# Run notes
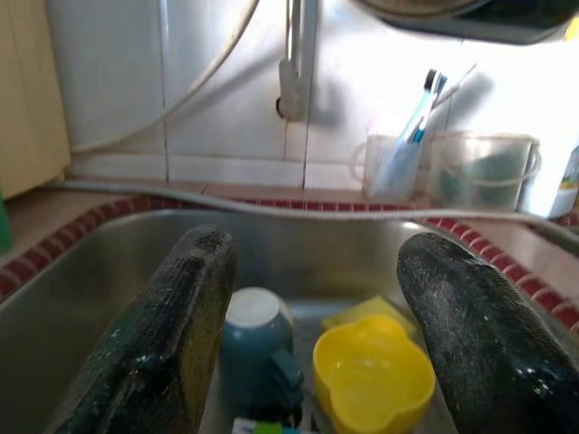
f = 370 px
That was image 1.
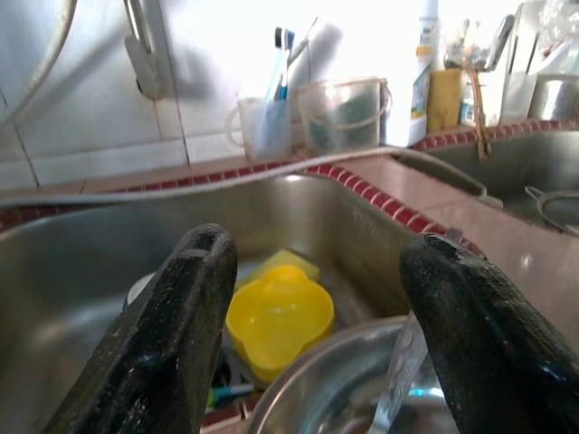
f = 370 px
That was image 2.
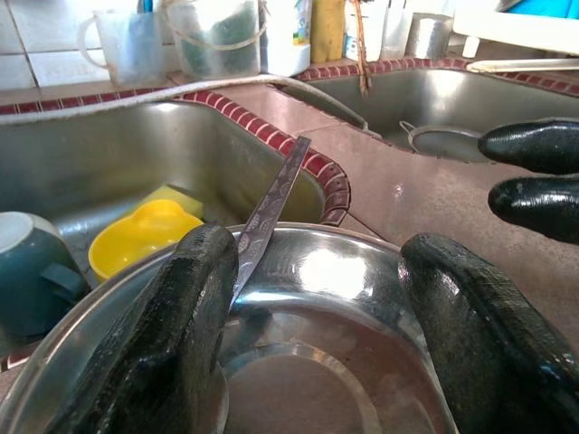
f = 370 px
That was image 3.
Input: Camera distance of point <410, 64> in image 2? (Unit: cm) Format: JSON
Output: {"answer_cm": 47.4}
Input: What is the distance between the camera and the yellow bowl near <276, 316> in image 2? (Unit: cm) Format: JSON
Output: {"answer_cm": 40.1}
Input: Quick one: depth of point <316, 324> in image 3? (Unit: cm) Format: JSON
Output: {"answer_cm": 15.3}
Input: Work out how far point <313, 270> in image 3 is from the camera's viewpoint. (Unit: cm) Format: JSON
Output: {"answer_cm": 16.1}
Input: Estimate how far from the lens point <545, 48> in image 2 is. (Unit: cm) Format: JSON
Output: {"answer_cm": 56.3}
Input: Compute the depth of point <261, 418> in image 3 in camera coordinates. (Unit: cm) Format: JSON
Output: {"answer_cm": 12.5}
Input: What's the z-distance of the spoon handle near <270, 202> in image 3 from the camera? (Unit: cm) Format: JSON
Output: {"answer_cm": 17.0}
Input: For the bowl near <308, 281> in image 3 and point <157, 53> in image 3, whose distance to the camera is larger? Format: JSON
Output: {"answer": "point <157, 53> in image 3"}
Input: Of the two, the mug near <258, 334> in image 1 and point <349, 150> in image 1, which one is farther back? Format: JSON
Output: {"answer": "point <349, 150> in image 1"}
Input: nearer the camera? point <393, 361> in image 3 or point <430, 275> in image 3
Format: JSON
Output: {"answer": "point <430, 275> in image 3"}
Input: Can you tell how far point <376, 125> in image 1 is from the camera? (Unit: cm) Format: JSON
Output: {"answer_cm": 50.2}
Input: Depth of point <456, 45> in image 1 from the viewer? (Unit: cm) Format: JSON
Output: {"answer_cm": 47.2}
